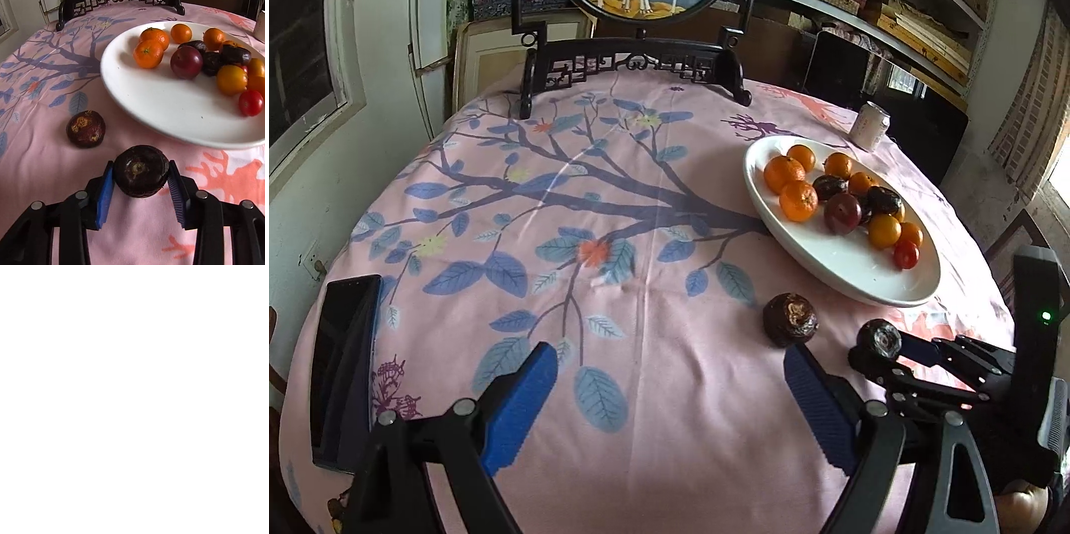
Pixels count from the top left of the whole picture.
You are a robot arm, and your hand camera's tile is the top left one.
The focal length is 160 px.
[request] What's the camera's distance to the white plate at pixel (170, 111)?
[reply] 6.3 inches.
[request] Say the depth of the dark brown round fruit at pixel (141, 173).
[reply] 4.0 inches.
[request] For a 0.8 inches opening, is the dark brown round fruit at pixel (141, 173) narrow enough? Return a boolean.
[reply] False
